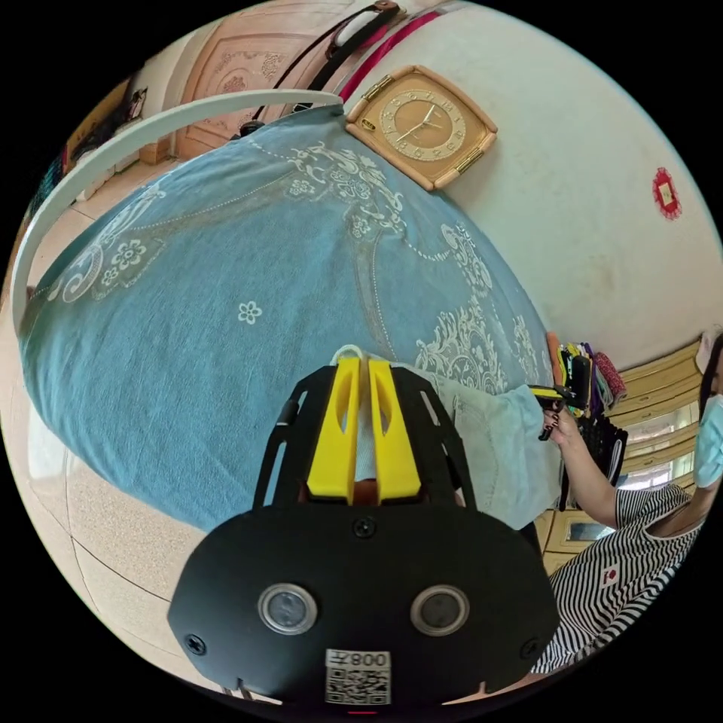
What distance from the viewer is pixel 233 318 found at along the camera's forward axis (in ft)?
0.546

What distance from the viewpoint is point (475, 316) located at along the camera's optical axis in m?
0.429

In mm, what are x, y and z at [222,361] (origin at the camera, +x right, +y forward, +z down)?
(-118, 154, -6)

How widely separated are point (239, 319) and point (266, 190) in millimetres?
205

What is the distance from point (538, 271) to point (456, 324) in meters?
0.813

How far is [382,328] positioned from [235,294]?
17.4cm

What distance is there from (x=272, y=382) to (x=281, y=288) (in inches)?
3.87

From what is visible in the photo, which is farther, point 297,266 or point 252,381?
point 297,266

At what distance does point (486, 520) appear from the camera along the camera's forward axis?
0.046 m

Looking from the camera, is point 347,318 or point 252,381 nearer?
point 252,381

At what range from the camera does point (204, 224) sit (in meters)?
0.159

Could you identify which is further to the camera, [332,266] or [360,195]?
[360,195]

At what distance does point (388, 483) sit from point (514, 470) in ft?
1.394

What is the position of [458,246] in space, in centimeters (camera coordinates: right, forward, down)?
(25.6, 48.7, -33.1)

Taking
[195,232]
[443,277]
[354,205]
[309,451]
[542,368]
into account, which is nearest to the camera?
[309,451]

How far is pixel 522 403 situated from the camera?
371 millimetres

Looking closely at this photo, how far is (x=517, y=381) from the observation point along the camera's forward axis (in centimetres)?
50.0

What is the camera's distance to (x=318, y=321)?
21.4 centimetres

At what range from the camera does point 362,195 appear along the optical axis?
0.319m

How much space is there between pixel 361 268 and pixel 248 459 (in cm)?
25.9

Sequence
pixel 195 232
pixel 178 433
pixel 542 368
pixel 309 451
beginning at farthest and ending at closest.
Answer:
pixel 542 368
pixel 195 232
pixel 178 433
pixel 309 451

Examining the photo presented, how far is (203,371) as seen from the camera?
0.144m

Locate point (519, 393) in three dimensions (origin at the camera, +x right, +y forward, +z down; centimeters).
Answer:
(33.1, 37.9, 5.3)
